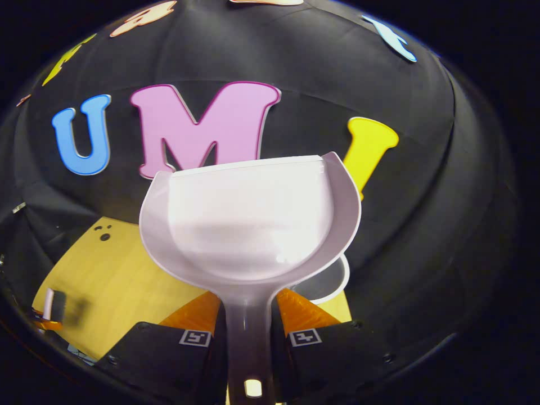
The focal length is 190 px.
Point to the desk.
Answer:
[123,281]

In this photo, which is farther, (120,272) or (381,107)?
(120,272)

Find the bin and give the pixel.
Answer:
[332, 284]

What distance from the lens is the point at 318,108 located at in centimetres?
25.9

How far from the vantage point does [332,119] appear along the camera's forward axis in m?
0.272

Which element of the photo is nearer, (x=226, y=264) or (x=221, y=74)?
(x=226, y=264)

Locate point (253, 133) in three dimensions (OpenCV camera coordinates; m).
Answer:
(-0.025, -0.136, 0.288)

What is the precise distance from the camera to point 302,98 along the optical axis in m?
0.247

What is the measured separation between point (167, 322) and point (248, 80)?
1.118ft

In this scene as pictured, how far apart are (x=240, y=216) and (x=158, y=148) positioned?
267 millimetres

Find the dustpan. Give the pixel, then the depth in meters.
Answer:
(250, 225), 0.168 meters

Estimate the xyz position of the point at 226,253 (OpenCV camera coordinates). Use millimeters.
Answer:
(-39, 54, 156)

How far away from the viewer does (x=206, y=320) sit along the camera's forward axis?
0.079 meters

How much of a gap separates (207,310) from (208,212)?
4.29 inches

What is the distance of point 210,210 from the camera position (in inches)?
6.87

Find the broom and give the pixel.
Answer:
(49, 304)

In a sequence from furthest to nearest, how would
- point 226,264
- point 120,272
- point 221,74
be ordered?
point 120,272 > point 221,74 > point 226,264

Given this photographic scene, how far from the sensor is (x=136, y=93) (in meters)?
0.209

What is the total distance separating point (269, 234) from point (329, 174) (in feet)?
0.311

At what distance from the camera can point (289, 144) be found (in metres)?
0.299

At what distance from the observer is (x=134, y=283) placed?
1.223 feet
